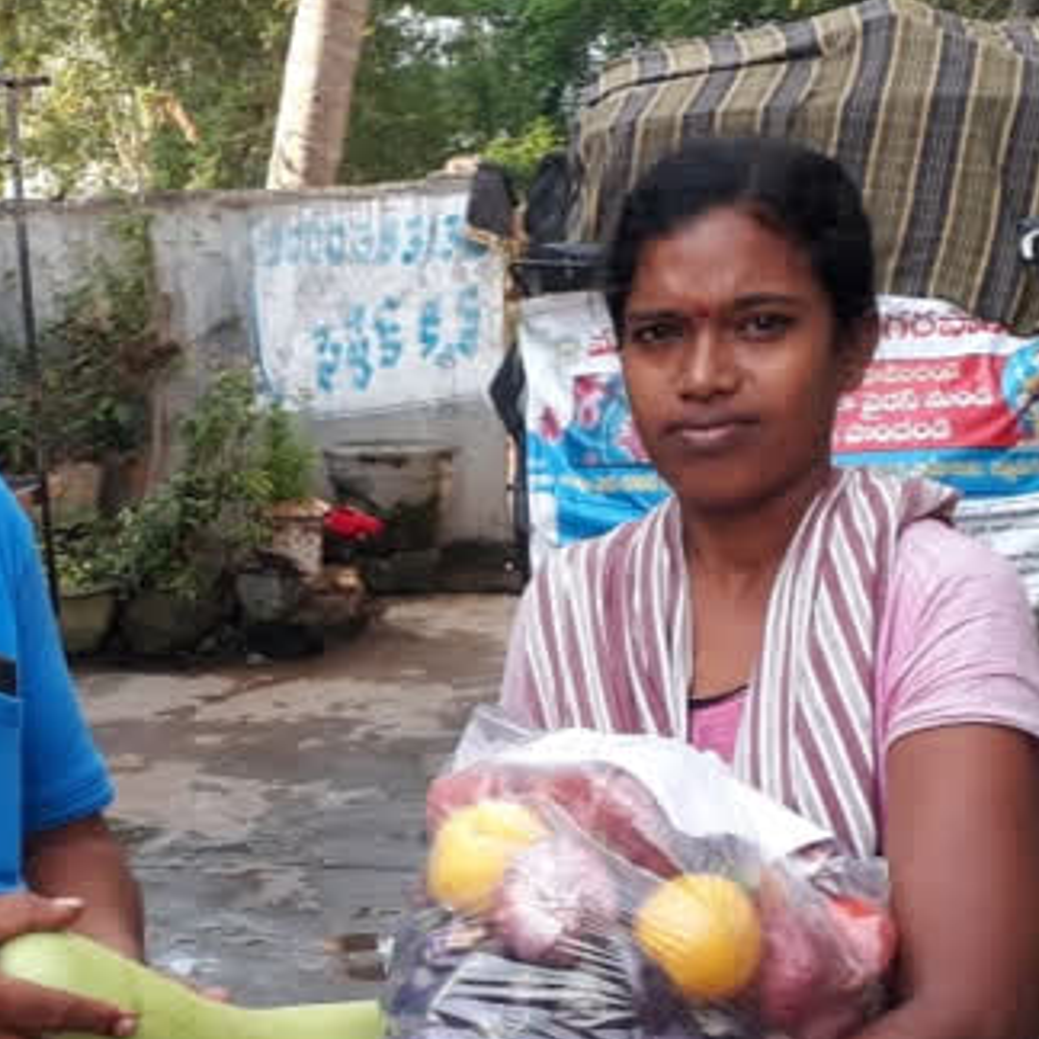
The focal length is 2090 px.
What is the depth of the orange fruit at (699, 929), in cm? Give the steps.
Edge pixels: (634, 936), (764, 936)
Physical size ≈ 8.4 cm
Size in the image = 764 − 634 = 130 px
Depth = focal length × physical size ÷ size in the image = 2090 × 8.4 ÷ 130 = 135.0 cm
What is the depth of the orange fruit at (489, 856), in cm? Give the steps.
Edge pixels: (514, 800), (436, 903)
Physical size ≈ 8.6 cm
Size in the image = √((514 − 436)² + (903 − 800)²) = 129 px
Depth = focal length × physical size ÷ size in the image = 2090 × 8.6 ÷ 129 = 139.3 cm
